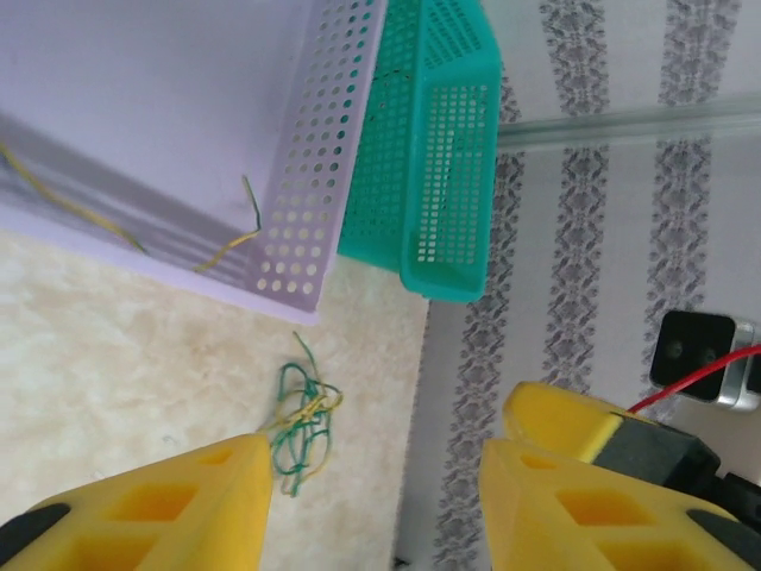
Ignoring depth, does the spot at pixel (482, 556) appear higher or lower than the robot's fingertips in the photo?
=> Lower.
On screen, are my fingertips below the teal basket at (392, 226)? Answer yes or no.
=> Yes.
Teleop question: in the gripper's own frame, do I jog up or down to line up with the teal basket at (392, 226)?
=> Down.
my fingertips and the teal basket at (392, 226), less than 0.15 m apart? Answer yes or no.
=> No.
